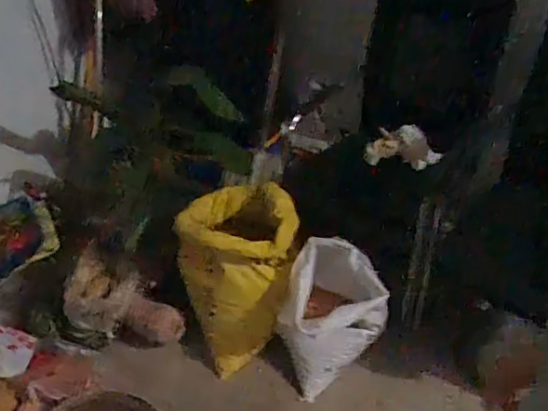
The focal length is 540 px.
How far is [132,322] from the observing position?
1642mm

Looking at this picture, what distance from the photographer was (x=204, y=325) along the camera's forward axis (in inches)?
62.37

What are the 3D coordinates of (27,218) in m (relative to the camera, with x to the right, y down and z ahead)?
(-0.811, 0.044, 1.776)

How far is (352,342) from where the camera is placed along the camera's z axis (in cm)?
146.6

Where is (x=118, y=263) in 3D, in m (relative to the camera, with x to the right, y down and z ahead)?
(-0.474, 0.177, 1.649)

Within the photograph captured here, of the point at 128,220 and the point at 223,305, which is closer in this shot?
the point at 223,305

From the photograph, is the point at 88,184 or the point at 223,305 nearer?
the point at 223,305

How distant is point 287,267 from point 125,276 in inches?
20.10

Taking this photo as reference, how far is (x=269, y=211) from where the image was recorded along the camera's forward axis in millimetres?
1510

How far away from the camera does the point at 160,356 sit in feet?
5.426

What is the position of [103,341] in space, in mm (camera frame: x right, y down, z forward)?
(-515, 412, 1636)

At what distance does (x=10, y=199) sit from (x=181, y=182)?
582 mm

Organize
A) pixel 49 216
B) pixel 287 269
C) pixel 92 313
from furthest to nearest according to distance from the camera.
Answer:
pixel 49 216, pixel 92 313, pixel 287 269

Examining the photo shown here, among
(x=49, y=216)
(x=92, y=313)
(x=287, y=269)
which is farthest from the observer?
(x=49, y=216)

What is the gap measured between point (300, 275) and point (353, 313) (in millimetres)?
185

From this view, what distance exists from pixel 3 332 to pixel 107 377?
1.070 ft

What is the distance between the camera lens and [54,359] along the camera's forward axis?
62.81 inches

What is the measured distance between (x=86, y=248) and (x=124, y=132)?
0.381 m

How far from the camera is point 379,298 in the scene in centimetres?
136.7

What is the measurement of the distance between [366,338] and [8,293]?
1.041 metres

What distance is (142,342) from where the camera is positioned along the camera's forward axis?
1652mm

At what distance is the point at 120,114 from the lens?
1.585 metres
